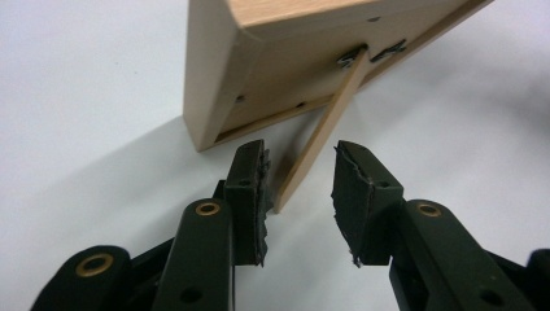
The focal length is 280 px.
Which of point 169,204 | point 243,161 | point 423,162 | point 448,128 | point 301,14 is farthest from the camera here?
point 448,128

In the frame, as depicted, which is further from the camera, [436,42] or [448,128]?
[436,42]

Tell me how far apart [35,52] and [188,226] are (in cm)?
20.9

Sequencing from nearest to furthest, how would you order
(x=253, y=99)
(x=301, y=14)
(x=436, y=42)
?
1. (x=301, y=14)
2. (x=253, y=99)
3. (x=436, y=42)

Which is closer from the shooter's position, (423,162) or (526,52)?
(423,162)

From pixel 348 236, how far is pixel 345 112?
0.419 feet

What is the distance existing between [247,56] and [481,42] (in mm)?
315

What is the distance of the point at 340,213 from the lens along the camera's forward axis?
99mm

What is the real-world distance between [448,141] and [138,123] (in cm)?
21.1

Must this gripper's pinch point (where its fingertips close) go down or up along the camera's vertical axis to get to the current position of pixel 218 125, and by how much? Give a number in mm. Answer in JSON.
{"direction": "up", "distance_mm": 20}

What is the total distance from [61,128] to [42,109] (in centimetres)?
2.0

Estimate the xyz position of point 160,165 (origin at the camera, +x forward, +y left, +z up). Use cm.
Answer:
(16.1, 6.6, -0.5)

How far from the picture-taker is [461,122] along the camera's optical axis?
0.214 meters

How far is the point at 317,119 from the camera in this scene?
196 millimetres

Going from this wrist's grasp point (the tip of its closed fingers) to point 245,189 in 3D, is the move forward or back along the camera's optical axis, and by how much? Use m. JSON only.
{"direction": "back", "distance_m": 0.038}

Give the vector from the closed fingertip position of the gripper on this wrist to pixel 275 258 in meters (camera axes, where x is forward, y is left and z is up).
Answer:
(0.029, 0.009, -0.045)

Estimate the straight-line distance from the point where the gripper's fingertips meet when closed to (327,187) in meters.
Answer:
0.060

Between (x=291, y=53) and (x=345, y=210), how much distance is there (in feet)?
0.182

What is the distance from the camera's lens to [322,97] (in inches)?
7.42

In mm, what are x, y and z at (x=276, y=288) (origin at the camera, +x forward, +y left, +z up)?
(135, -1, -64)

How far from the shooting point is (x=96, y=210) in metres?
0.143

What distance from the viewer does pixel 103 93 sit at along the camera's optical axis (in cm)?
18.1

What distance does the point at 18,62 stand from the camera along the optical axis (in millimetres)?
185

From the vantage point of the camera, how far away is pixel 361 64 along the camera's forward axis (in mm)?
119

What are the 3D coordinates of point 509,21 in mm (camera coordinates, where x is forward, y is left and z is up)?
(312, -261, 150)

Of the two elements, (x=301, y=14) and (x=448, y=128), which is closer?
(x=301, y=14)

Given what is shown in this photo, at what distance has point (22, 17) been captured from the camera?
0.678 ft
